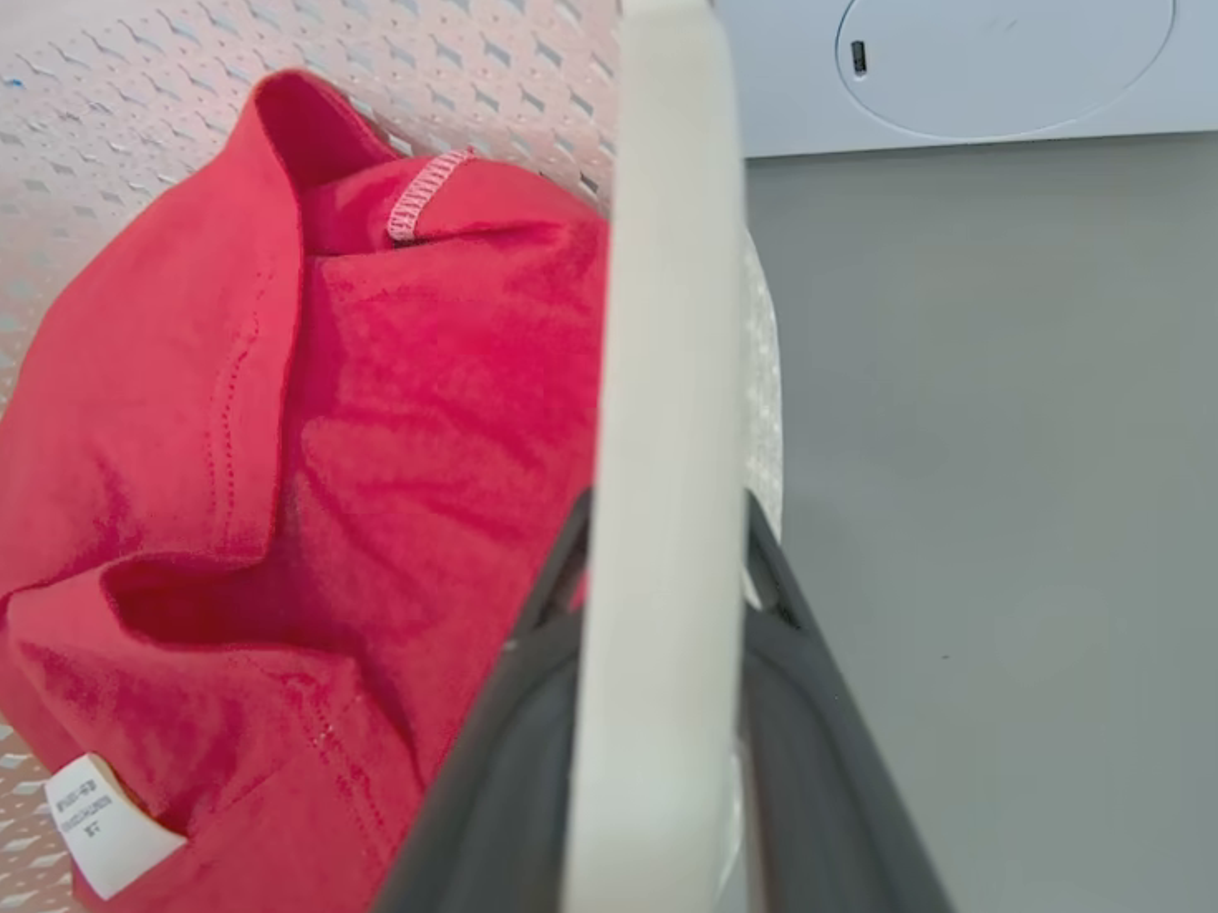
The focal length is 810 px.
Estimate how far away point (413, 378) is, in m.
0.159
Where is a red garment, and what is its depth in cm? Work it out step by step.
Location: (292, 456)
Edge pixels: (120, 779), (442, 159)
Size in the image = √((442 − 120)² + (779 − 159)²) = 699 px
Real size ≈ 13.7 cm
Distance = focal length × real size ÷ size in the image = 810 × 13.7 ÷ 699 = 15.9 cm
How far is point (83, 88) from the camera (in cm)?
18.0
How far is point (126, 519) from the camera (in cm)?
15.9
